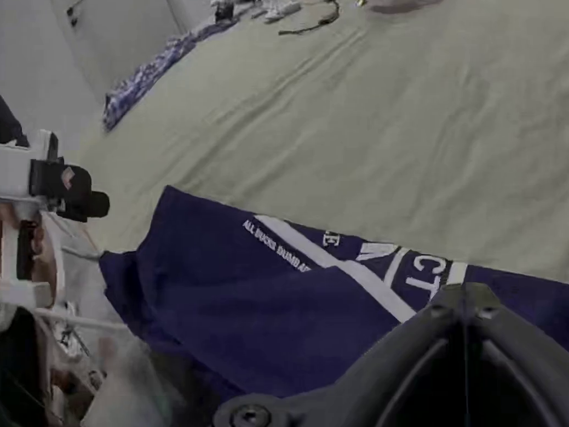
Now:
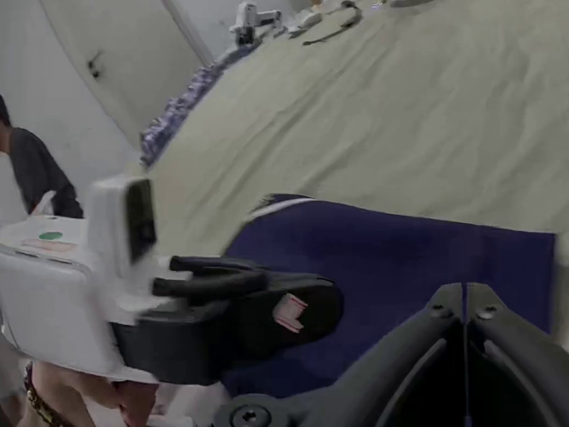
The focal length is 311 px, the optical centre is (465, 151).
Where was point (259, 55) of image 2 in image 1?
[234, 34]
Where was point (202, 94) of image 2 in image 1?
[172, 65]
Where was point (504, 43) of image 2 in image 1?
[467, 69]
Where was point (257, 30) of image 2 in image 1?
[237, 8]
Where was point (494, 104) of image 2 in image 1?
[445, 131]
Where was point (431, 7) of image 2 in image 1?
[407, 18]
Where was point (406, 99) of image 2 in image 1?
[364, 111]
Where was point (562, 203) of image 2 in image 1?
[489, 238]
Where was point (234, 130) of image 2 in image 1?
[197, 110]
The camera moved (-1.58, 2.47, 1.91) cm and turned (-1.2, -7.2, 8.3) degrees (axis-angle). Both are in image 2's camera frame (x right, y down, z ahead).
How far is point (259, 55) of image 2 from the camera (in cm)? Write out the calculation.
Same point in image 1: (234, 34)
Lens distortion: too large to triangulate
Estimated depth ≈ 89.6 cm
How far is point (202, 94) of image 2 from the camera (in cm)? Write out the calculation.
Same point in image 1: (172, 65)
Lens distortion: too large to triangulate
Estimated depth ≈ 83.3 cm
